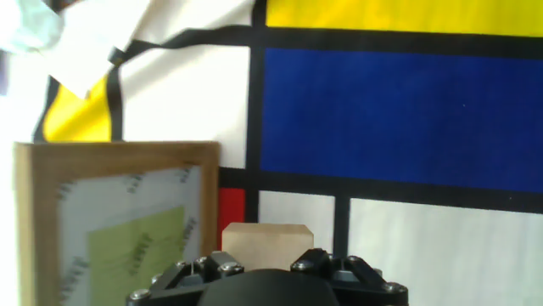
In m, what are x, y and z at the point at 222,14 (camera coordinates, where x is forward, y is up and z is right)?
(0.484, 0.170, -0.065)

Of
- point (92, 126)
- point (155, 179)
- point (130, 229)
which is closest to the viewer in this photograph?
point (130, 229)

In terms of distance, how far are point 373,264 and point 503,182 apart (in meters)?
0.19

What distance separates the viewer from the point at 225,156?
50.5 cm

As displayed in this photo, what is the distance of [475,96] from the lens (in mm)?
466

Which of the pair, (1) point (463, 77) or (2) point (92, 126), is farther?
(2) point (92, 126)

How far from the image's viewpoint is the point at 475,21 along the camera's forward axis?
462 mm

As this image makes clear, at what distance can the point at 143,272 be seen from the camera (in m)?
0.39

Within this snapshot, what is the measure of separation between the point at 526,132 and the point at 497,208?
0.10 m

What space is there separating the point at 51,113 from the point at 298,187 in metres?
0.35

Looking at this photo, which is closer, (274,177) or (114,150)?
(114,150)

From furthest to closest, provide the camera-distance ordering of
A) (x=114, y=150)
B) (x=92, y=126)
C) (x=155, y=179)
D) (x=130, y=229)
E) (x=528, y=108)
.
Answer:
(x=92, y=126) → (x=528, y=108) → (x=155, y=179) → (x=130, y=229) → (x=114, y=150)

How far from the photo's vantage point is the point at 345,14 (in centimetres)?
47.8

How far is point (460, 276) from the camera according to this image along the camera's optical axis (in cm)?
48.0

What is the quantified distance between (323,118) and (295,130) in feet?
0.13

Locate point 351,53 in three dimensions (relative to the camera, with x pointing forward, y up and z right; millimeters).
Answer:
(480, 119, 97)

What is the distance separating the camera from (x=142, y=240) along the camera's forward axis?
390mm

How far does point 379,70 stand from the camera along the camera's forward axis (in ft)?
1.56

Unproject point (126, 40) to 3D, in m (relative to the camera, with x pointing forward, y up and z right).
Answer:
(0.487, 0.138, -0.186)

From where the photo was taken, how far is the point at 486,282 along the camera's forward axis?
0.48 metres

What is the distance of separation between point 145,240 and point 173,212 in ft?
0.16

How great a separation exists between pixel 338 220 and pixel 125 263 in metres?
0.26

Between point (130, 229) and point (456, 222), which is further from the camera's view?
point (456, 222)
